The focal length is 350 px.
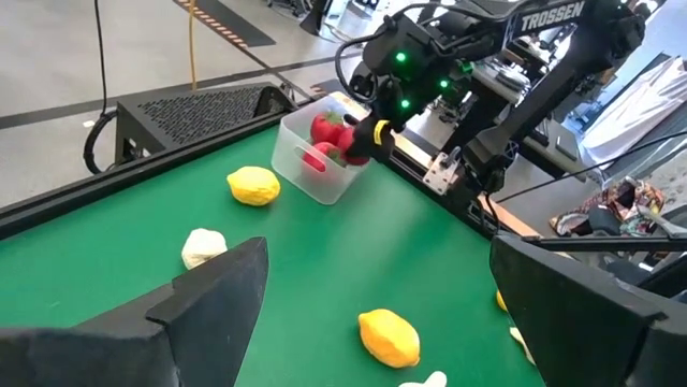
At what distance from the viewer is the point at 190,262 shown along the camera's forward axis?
35.2cm

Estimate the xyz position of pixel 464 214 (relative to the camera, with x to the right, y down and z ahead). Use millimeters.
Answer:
(238, 34, 702)

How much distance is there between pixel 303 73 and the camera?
3.053m

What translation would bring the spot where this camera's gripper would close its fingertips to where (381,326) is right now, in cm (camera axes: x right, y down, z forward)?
(2.8, 12.2, 27.0)

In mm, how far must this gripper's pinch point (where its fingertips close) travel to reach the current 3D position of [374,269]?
397

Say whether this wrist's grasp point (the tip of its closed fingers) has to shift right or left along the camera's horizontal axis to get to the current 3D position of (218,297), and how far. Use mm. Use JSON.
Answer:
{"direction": "left", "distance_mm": 38}

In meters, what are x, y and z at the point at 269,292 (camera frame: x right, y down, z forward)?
(-0.087, 0.109, 0.396)

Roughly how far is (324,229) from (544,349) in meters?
0.436

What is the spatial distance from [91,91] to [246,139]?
1656 mm

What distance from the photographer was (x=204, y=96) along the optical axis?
1114 millimetres

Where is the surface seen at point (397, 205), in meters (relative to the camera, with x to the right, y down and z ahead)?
(0.094, 0.016, 0.641)

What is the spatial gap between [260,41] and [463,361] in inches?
128.93

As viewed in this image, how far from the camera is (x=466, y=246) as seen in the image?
25.35 inches

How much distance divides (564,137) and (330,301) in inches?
53.45

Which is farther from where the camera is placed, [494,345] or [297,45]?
[297,45]

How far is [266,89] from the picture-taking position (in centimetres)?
68.2

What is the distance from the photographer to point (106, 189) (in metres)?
0.387

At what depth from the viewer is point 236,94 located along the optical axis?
3.957 feet

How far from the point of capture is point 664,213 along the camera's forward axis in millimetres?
2539

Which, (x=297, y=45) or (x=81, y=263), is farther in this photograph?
(x=297, y=45)

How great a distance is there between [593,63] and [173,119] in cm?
96.5

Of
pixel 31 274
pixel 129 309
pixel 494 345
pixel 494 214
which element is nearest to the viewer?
pixel 129 309

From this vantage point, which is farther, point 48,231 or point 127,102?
point 127,102

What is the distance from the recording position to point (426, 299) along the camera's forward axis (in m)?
0.500

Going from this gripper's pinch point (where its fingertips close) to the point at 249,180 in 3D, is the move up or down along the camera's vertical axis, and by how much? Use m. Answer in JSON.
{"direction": "up", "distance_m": 0.042}

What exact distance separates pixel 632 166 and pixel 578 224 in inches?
58.15

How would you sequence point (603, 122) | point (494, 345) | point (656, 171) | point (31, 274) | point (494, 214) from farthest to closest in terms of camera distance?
point (603, 122) > point (656, 171) > point (494, 214) > point (494, 345) > point (31, 274)
